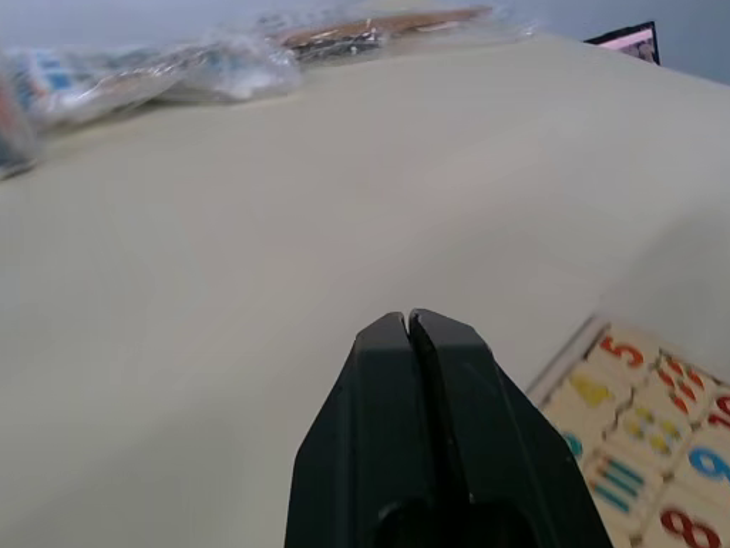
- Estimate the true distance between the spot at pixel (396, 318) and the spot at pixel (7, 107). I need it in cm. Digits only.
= 36.2
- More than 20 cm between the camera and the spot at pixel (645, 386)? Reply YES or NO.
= YES
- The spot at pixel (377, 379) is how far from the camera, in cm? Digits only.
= 7.3
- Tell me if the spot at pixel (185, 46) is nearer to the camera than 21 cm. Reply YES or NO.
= NO
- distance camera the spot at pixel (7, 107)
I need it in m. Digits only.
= 0.348
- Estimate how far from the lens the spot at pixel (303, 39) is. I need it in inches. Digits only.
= 23.2
